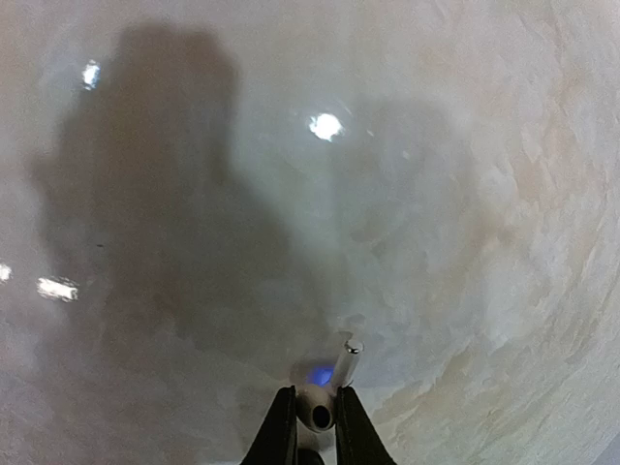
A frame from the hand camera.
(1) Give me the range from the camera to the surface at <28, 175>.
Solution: 2.6 inches
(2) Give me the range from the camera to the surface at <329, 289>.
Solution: 3.6 inches
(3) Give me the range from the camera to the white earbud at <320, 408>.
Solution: 3.2 inches
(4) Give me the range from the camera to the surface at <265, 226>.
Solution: 3.3 inches
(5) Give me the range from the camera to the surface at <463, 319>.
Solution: 4.2 inches
